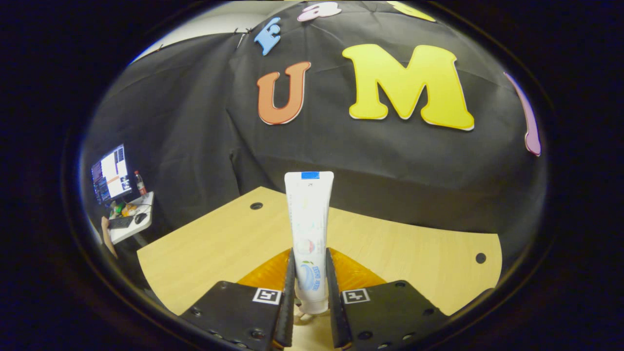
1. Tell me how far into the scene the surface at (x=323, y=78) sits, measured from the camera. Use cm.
It's 44.5 cm away.
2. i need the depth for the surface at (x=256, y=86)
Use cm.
62.4 cm.
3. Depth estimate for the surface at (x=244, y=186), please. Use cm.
That's 82.1 cm.
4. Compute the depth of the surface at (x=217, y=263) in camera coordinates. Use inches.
I'd say 11.6 in.
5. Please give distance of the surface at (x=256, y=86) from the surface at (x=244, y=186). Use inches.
~24.7 in
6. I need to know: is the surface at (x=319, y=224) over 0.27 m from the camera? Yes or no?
no
